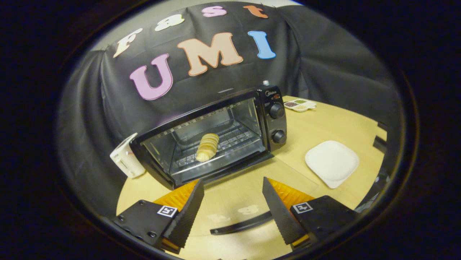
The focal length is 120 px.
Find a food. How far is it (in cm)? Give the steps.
Pixel: (210, 139)
Edges: (198, 145), (216, 149)
Size in pixels = √((216 − 198)² + (149 − 145)²) = 18 px
True size ≈ 4.4 cm
Distance = focal length × true size ÷ size in pixels = 120 × 4.4 ÷ 18 = 29.3 cm
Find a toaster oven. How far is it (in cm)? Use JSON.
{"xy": [244, 117], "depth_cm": 35.3}
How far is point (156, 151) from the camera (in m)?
0.225
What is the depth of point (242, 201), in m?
0.219
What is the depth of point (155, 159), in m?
0.211
